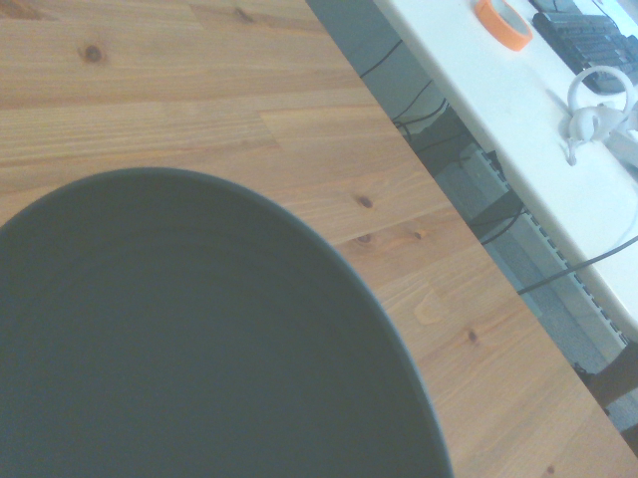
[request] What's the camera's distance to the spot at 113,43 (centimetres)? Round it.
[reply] From the lens, the spot at 113,43 is about 47 centimetres away.
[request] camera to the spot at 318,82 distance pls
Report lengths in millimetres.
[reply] Looking through the camera, the spot at 318,82 is about 624 millimetres away.
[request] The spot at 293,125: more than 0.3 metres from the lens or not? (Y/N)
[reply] Y
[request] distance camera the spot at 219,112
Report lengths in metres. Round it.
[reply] Measured from the camera, the spot at 219,112 is 0.50 metres away.
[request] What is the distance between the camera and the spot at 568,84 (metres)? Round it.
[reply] The camera is separated from the spot at 568,84 by 1.07 metres.
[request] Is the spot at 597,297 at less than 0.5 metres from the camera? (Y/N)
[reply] N
